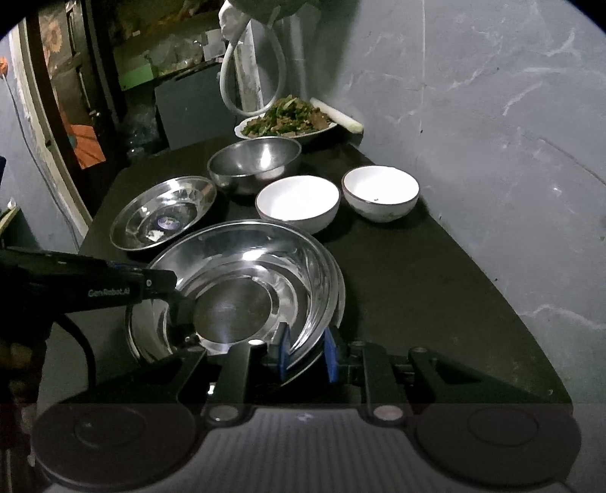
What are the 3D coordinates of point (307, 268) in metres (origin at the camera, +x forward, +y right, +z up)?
(0.208, 0.002, -0.003)

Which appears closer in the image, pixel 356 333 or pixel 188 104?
pixel 356 333

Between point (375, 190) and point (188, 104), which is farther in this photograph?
point (188, 104)

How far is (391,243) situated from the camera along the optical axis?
10.93 inches

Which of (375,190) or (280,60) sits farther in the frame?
(280,60)

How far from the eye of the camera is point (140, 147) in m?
1.443

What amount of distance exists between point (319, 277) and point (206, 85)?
3.640 ft

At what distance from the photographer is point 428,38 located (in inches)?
7.74

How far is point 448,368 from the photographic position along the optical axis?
7.6 cm

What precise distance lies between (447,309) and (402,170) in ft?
0.672

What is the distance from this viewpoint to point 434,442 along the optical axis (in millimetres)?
43

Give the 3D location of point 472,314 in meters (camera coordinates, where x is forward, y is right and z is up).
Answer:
(0.208, 0.141, -0.043)

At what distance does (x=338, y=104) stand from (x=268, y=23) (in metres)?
0.220

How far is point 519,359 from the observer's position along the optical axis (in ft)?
0.560

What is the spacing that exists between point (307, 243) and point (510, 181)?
0.178 meters

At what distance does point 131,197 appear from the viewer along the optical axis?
0.420m

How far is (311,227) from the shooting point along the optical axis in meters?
0.264

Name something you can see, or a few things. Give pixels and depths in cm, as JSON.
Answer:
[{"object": "steel plate", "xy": [242, 288], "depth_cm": 22.4}]
